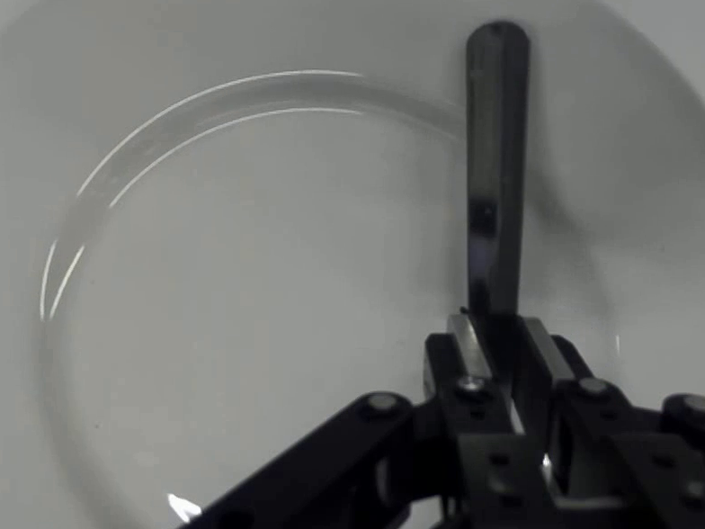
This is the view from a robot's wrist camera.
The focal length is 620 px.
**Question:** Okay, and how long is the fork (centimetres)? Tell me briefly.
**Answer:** Roughly 7.8 cm.

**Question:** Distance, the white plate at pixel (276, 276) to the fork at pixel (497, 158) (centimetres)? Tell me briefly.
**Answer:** 7.6 cm

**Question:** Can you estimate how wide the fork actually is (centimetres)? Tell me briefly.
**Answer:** It's about 1.6 cm across.

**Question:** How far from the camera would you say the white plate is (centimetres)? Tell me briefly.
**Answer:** I'd say 19.2 cm.

